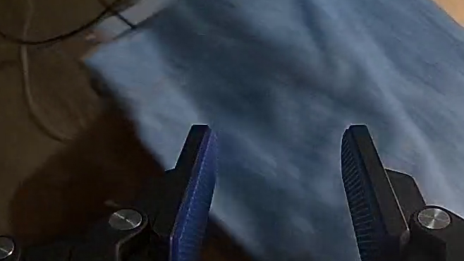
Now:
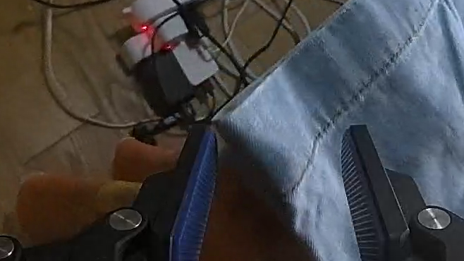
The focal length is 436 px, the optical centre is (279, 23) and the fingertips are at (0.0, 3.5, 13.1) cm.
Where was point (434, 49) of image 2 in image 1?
[282, 2]
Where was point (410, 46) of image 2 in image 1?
out of view
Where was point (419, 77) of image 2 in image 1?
[267, 28]
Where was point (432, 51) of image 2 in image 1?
[280, 3]
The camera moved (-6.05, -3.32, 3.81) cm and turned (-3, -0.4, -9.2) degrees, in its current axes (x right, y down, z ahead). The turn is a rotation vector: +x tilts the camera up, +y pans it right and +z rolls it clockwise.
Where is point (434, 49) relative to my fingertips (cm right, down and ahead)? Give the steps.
In image 1: (282, 2)
Lens distortion: small
With the camera's turn undone = (282, 2) rotated by (3, 0.4, 9.2) degrees = (290, -20)
Disparity in x = 290 - 434 = -144 px
Pixels from centre = 290 - 279 = 11 px
Depth = (focal length * move right - pixels from centre * move ahead) / disparity = (436 * (-6.05) - 11 * 3.81) / (-144) = (-2637.8 - 41.91) / (-144) = -2679.71 / (-144) = 18.6 cm
Right of the camera: about 6.9 cm
Down from the camera: about 1.2 cm
From the fingertips = (right, down, depth) - fingertips = (6.9, 1.2, 18.6) - (0.0, 3.5, 13.1) = (6.9, -2.3, 5.5) cm
Would closing now pinch that exact spot? no
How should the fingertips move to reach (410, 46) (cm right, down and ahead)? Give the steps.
In image 1: out of view, so can't triangulate
Depth by eye: about 17.3 cm
Right of the camera: about 5.4 cm
Down from the camera: about 1.0 cm
From the fingertips = (right, down, depth) - fingertips = (5.4, 1.0, 17.3) - (0.0, 3.5, 13.1) = (5.4, -2.5, 4.2) cm
Would closing now pinch that exact spot? no
